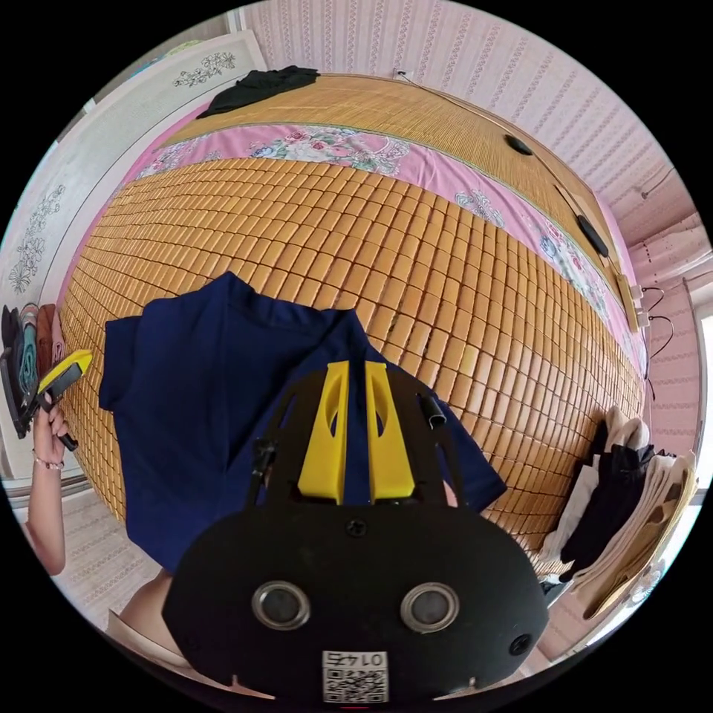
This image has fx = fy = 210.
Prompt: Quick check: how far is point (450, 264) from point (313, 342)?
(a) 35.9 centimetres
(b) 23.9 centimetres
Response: b

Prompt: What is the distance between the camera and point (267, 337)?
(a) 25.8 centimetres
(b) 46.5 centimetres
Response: a

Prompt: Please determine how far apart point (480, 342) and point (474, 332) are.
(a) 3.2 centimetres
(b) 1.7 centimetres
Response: b

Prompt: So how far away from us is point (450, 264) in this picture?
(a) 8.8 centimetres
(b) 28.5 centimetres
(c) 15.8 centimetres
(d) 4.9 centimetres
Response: b

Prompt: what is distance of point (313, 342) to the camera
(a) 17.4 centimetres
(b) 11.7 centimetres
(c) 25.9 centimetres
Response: c

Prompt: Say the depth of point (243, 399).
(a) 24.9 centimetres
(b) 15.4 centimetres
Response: a

